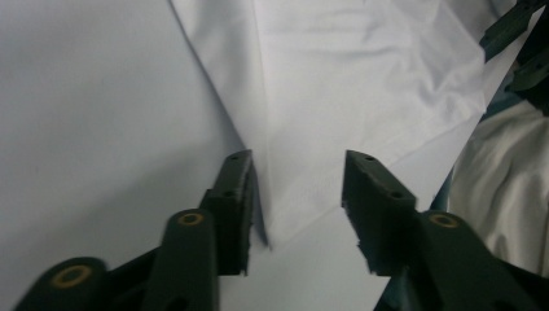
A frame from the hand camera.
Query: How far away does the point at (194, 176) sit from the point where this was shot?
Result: 124 mm
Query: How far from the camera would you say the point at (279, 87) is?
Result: 149 mm
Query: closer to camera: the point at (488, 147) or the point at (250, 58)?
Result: the point at (250, 58)
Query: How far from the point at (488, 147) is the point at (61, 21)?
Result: 410 mm
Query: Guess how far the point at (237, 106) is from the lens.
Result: 137 mm
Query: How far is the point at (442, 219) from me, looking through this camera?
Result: 68 mm
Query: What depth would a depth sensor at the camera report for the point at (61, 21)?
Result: 109 mm
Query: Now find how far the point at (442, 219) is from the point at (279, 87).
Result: 103 mm
